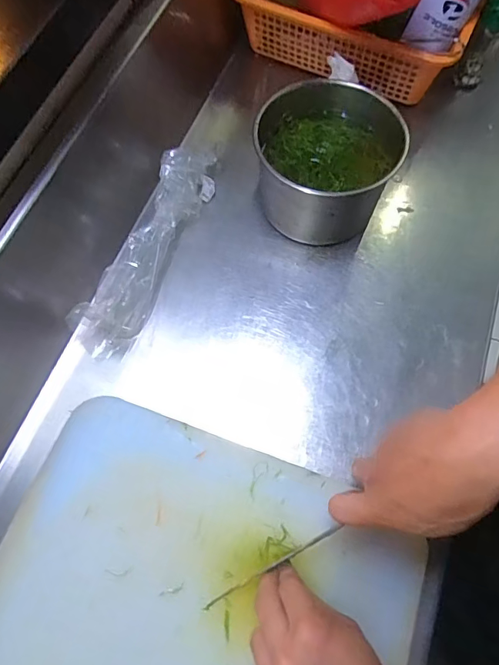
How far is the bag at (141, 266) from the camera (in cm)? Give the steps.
Endpoints: (205, 152), (87, 353)
Physical size ≈ 26.4 cm
Apparent size = √((205 - 87)² + (353 - 152)²) = 233 px
Focal length ≈ 460 px
Depth = focal length · physical size / apparent size = 460 · 26.4 / 233 = 52.1 cm
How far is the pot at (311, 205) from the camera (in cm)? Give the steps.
Endpoints: (328, 79), (328, 245)
Physical size ≈ 19.2 cm
Apparent size = 245 - 79 = 166 px
Depth = focal length · physical size / apparent size = 460 · 19.2 / 166 = 53.2 cm
